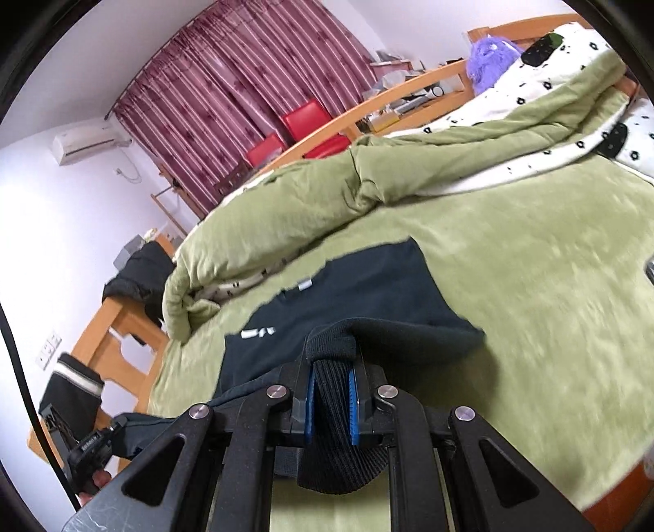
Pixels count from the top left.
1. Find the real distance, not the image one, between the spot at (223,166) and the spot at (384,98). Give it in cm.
185.0 cm.
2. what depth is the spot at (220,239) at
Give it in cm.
73.5 cm.
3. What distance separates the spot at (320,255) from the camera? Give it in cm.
68.5 cm.
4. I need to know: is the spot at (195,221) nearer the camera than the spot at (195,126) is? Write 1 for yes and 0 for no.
0
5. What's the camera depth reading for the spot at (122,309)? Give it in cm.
80.5 cm.
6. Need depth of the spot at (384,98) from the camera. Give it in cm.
84.3 cm.
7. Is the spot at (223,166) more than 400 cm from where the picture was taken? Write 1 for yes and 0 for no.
0
